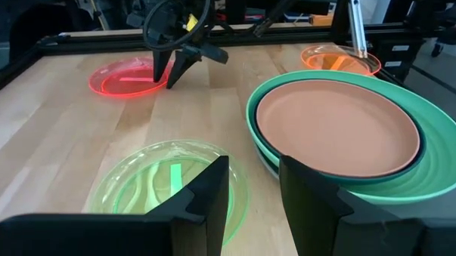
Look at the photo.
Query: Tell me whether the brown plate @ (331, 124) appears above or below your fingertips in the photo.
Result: Above
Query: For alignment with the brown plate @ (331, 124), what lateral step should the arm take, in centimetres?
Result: Right by 12.6 centimetres
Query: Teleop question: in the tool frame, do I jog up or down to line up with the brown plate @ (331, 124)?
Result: Down
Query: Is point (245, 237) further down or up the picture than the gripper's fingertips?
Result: Down
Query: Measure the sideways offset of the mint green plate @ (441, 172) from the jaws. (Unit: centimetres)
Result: Right by 21.2 centimetres
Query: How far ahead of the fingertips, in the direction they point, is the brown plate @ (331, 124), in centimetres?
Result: About 21.4 centimetres
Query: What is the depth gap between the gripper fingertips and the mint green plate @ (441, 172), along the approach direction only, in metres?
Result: About 0.127 metres
